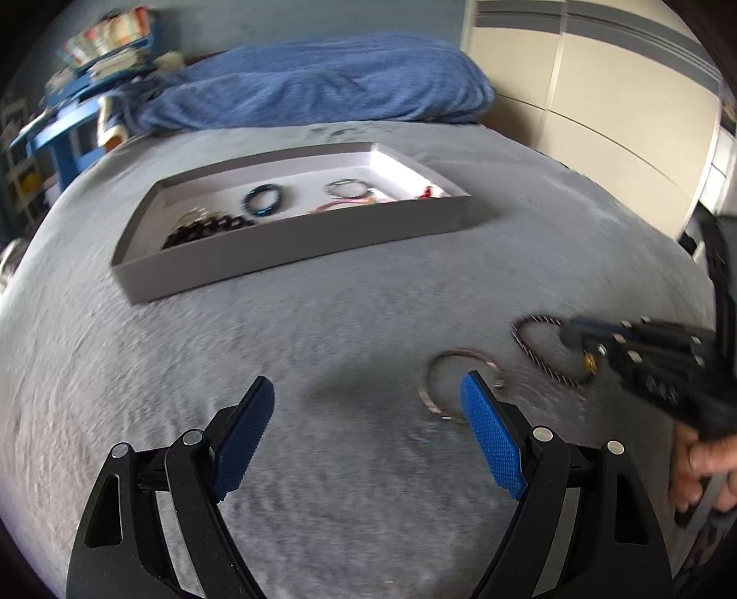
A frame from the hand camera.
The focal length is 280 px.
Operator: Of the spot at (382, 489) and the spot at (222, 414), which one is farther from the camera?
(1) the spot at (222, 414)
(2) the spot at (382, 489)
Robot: 2
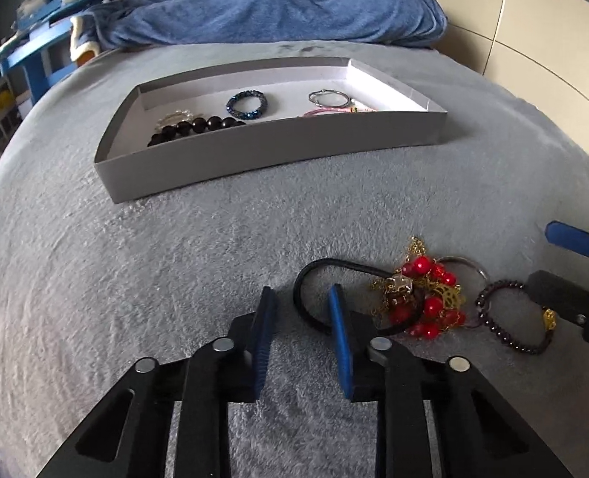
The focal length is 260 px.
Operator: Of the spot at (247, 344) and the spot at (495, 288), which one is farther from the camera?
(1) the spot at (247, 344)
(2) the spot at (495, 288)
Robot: 2
